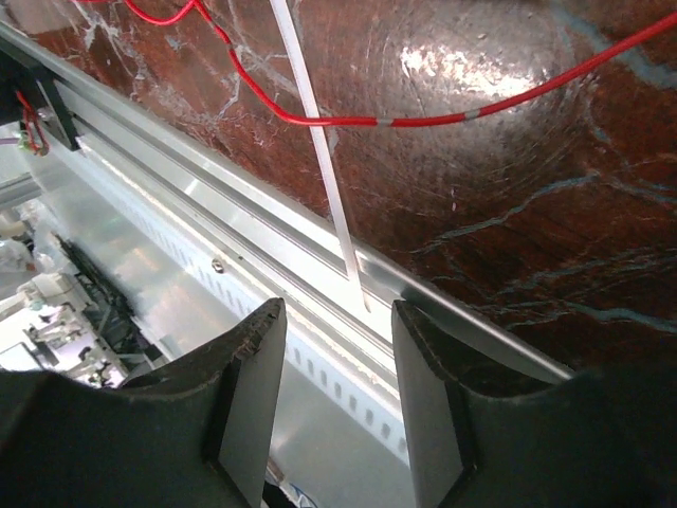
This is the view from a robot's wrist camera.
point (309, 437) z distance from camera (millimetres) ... 322
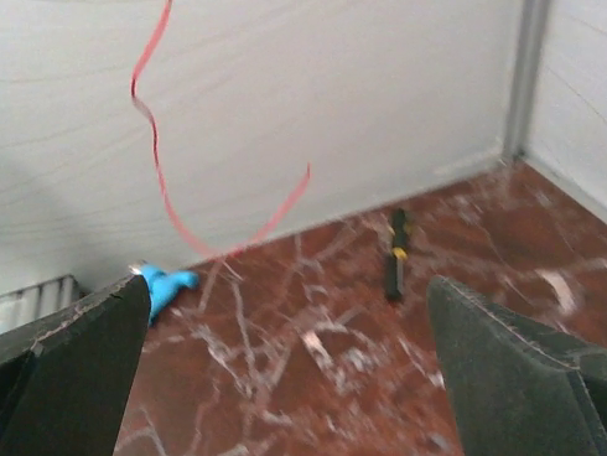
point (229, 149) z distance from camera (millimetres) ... 657
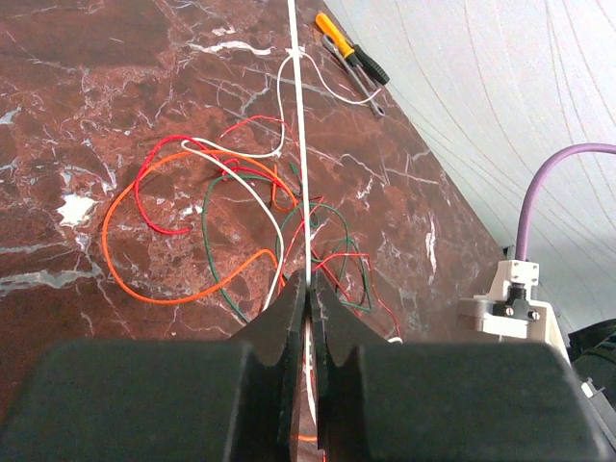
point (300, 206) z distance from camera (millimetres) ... 312
